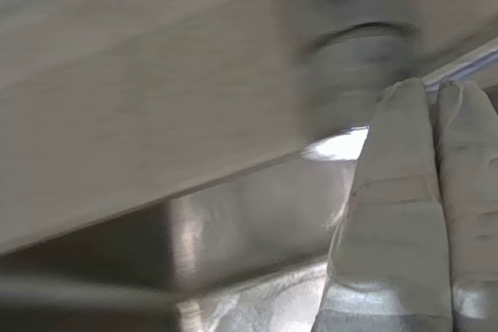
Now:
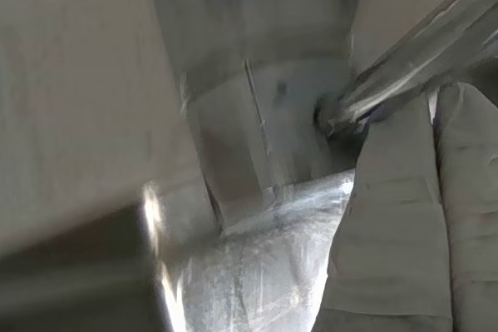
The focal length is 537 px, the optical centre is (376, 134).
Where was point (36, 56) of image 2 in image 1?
[145, 62]
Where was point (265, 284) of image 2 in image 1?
[284, 315]
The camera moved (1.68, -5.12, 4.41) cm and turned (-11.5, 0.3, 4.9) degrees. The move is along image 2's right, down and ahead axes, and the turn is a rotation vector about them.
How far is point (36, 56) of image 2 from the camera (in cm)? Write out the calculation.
Match in image 1: (145, 62)
Lens distortion: small
Without the rotation = (145, 62) rotated by (11.5, -0.3, -4.9) degrees = (121, -31)
Shift in y = -31 - 56 = -87 px
Pixels from centre = -31 - 134 = -165 px
Depth = (focal length · move down - pixels from centre · move ahead) / shift = (537 · (-5.12) - (-165) · 4.41) / (-87) = (-2749.44 - (-727.65)) / (-87) = -2021.79 / (-87) = 23.2 cm
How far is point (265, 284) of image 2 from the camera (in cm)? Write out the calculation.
Match in image 1: (284, 315)
Lens distortion: small
Without the rotation = (284, 315) rotated by (11.5, -0.3, -4.9) degrees = (296, 208)
Shift in y = 208 - 284 = -76 px
Pixels from centre = 208 - 134 = 74 px
Depth = (focal length · move down - pixels from centre · move ahead) / shift = (537 · (-5.12) - 74 · 4.41) / (-76) = (-2749.44 - 326.34) / (-76) = -3075.78 / (-76) = 40.5 cm
